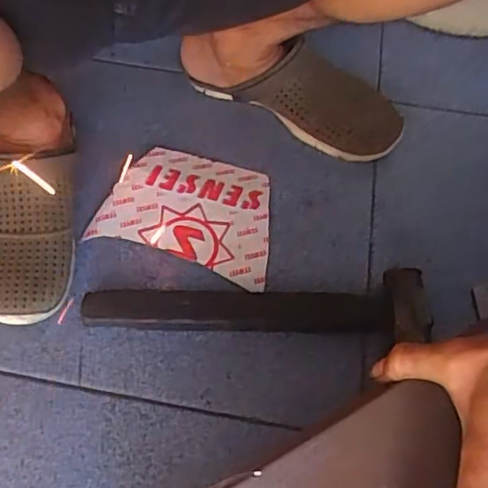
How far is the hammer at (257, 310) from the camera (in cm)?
53.3
